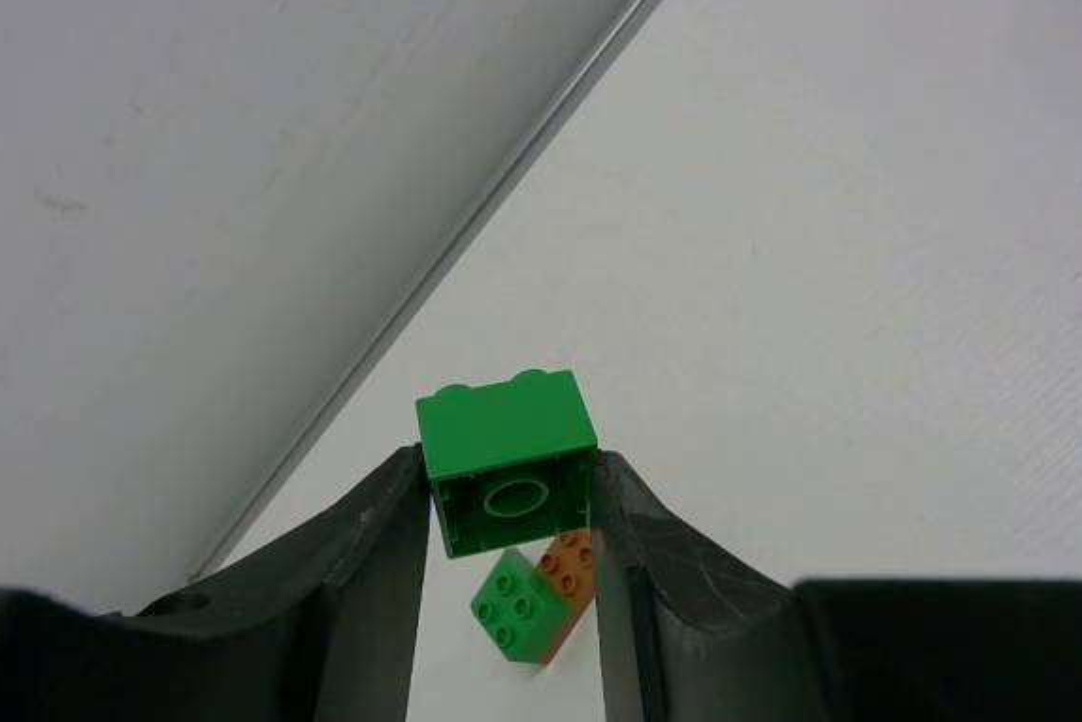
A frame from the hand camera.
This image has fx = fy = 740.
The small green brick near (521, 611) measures 4.1 centimeters across.
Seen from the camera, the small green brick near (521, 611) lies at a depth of 33.0 centimeters.
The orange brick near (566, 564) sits 34.6 centimeters from the camera.
